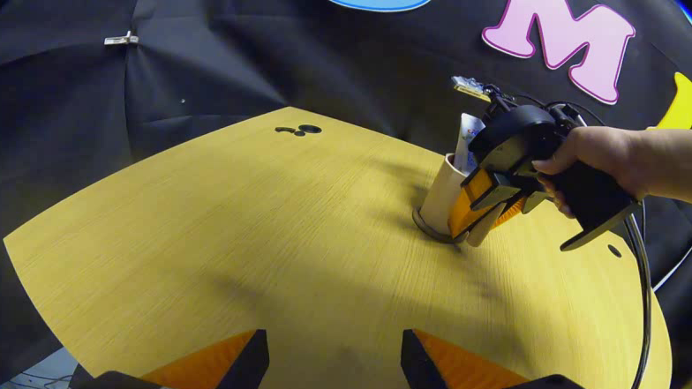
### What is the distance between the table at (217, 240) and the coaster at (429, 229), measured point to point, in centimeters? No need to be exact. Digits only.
26

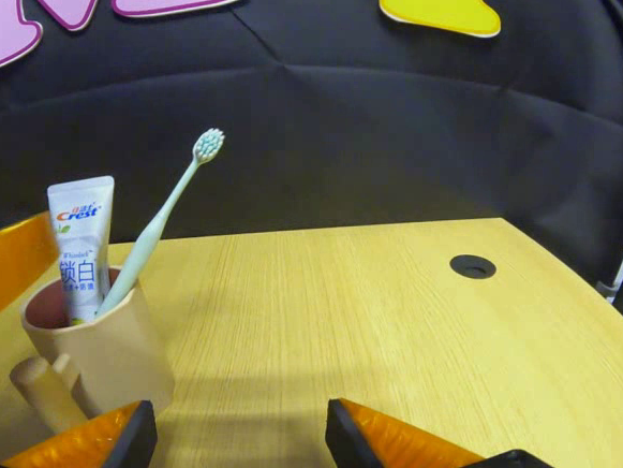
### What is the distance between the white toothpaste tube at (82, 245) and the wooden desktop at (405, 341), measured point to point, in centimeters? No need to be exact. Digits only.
24

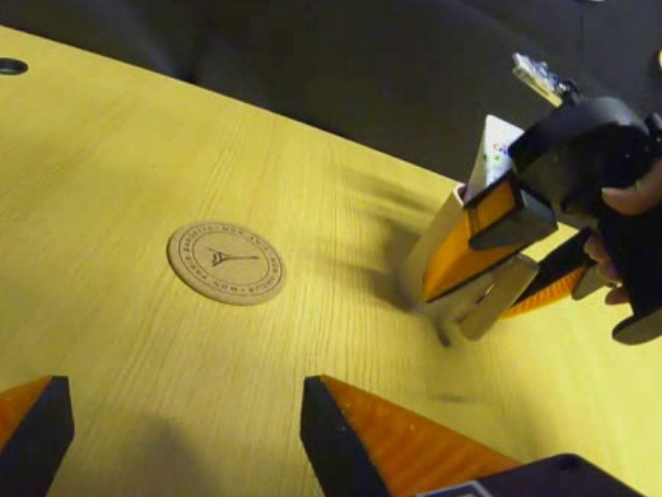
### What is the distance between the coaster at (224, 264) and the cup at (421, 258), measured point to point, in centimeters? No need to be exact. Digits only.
16

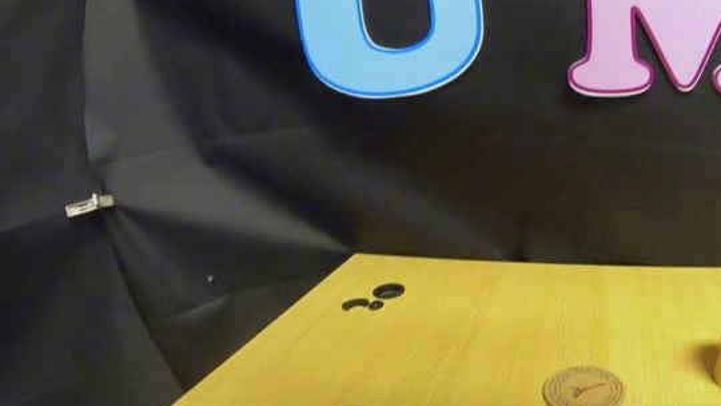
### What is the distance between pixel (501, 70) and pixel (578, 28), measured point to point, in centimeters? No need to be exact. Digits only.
13

